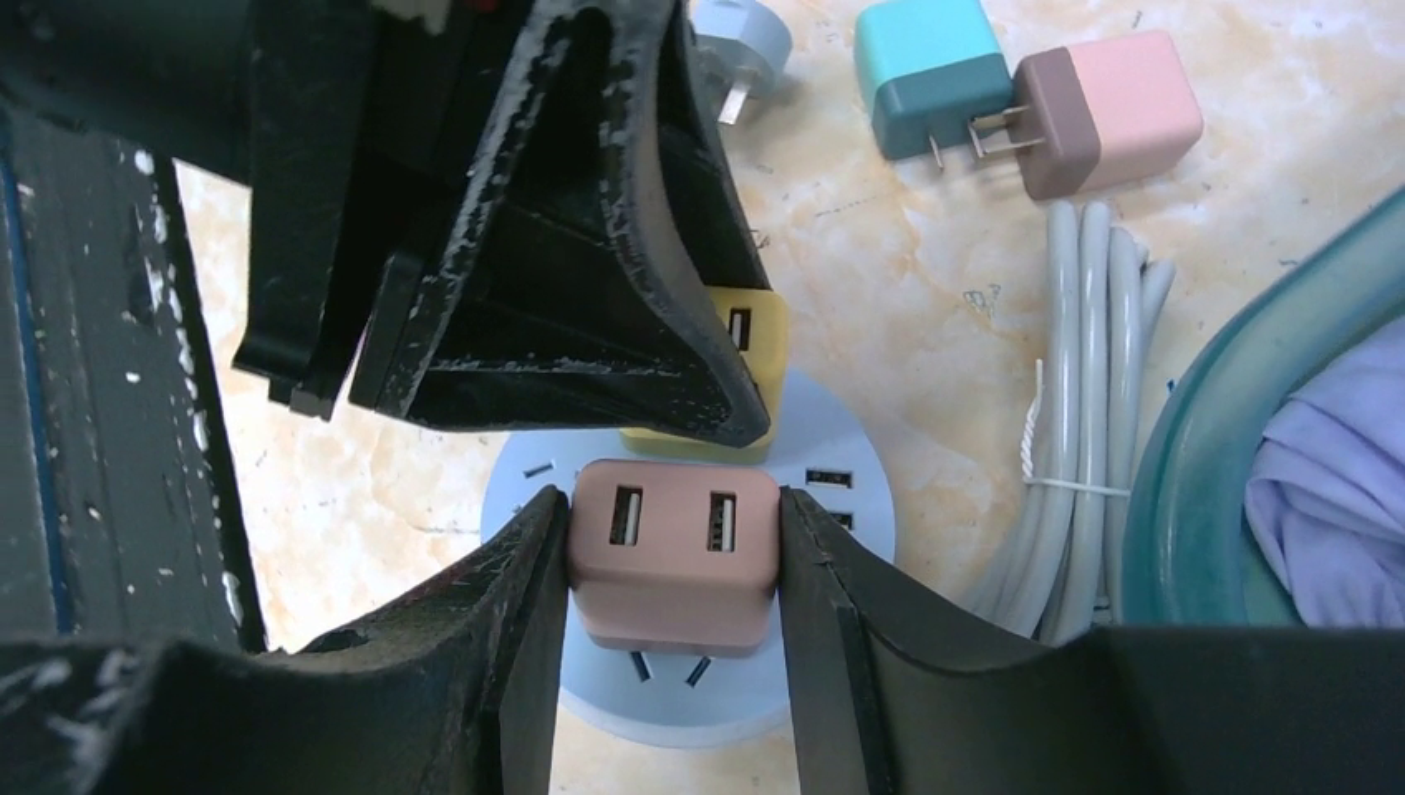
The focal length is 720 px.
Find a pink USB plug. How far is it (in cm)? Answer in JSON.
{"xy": [675, 522], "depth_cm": 13.2}
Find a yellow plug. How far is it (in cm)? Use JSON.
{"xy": [753, 313], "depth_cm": 16.3}
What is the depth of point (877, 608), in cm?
8.4
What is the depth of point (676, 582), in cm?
12.7
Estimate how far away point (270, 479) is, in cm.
25.6
